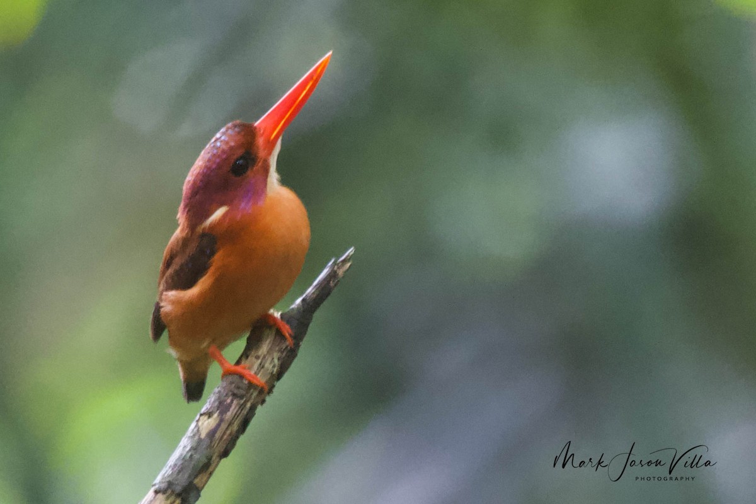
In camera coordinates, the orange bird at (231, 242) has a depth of 29.6 centimeters.
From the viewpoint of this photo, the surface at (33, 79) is 35.7 centimeters away.
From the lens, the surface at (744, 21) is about 33.5 centimeters away.
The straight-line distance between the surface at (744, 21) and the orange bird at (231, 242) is 19.4 centimeters.
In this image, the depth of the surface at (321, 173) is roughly 35.8 centimeters.
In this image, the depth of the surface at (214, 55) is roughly 35.3 centimeters.
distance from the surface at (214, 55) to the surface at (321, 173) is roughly 5.9 centimeters
